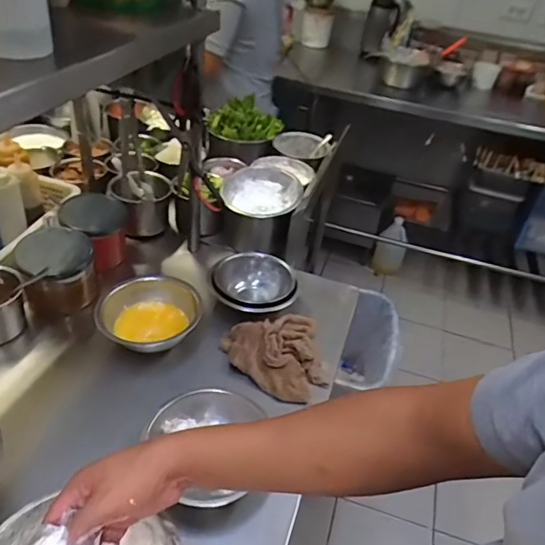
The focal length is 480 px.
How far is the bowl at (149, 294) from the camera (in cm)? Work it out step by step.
Opposite edges: (93, 314), (201, 314)
Actual size ≈ 18.9 cm
Size in pixels = 201 - 93 = 108 px
Distance = focal length × actual size / size in pixels = 480 × 18.9 / 108 = 84.0 cm
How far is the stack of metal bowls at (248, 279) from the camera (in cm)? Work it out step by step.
Opposite edges: (209, 282), (297, 282)
Actual size ≈ 17.2 cm
Size in pixels = 297 - 209 = 88 px
Distance = focal length × actual size / size in pixels = 480 × 17.2 / 88 = 93.8 cm
